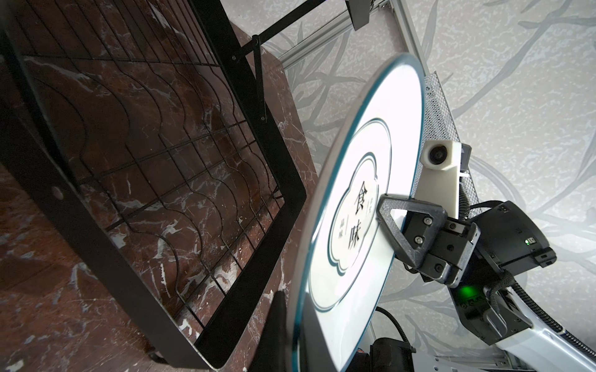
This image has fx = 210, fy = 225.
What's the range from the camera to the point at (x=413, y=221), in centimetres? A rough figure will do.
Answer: It's roughly 22 cm from the lens.
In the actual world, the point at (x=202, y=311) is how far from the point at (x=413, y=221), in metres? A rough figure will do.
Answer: Around 0.25 m, point to point.
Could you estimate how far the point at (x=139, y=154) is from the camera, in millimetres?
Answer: Roughly 221 mm from the viewpoint.
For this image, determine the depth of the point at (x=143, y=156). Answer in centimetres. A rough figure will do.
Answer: Estimated at 22 cm.
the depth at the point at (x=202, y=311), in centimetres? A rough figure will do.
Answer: Maybe 23 cm.
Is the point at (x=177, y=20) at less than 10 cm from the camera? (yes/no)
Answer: no
